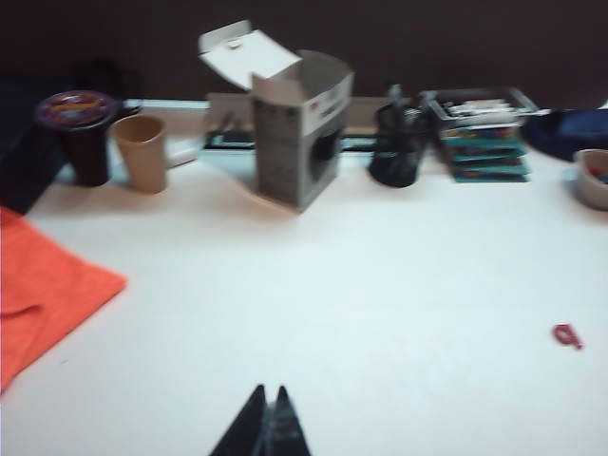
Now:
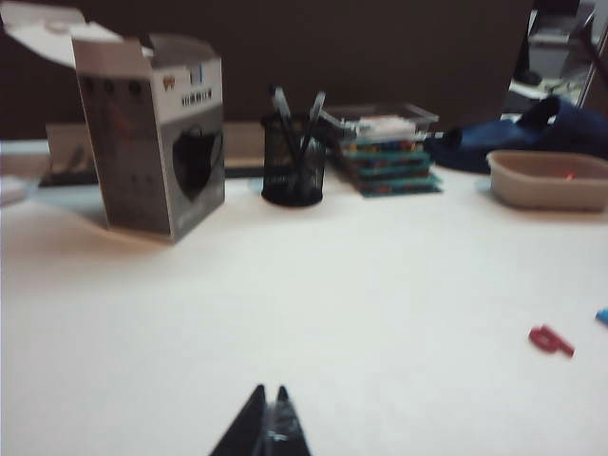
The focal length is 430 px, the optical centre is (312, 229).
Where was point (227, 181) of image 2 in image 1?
[344, 156]
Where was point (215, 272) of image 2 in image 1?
[330, 243]
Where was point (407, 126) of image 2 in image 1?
[506, 116]
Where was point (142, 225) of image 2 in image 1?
[282, 198]
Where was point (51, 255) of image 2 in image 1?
[223, 214]
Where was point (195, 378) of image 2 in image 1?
[318, 321]
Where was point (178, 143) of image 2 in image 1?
[313, 146]
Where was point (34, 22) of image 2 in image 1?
[219, 42]
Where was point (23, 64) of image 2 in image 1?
[192, 42]
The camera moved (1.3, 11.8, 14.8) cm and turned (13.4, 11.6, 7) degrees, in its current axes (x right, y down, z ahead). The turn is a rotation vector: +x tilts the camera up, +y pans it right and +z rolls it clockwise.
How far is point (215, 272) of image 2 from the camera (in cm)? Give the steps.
Match in image 1: (330, 243)
Lens distortion: small
Without the rotation = (330, 243) rotated by (-13.4, -11.6, -7) degrees = (249, 350)
Disparity in y = 350 - 272 = 78 px
Pixels from centre = 350 - 229 = 121 px
Depth = (focal length × move down - pixels from centre × move ahead) / disparity = (430 × 11.8 - 121 × 14.8) / 78 = (5074 - 1790.8) / 78 = 3283.2 / 78 = 42.1 cm
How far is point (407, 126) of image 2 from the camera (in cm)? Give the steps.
Match in image 1: (506, 116)
Lens distortion: small
Without the rotation = (506, 116) rotated by (-13.4, -11.6, -7) degrees = (396, 207)
Disparity in y = 207 - 126 = 81 px
Pixels from centre = 207 - 229 = -22 px
Depth = (focal length × move down - pixels from centre × move ahead) / disparity = (430 × 11.8 - (-22) × 14.8) / 81 = (5074 - (-325.6)) / 81 = 5399.6 / 81 = 66.7 cm
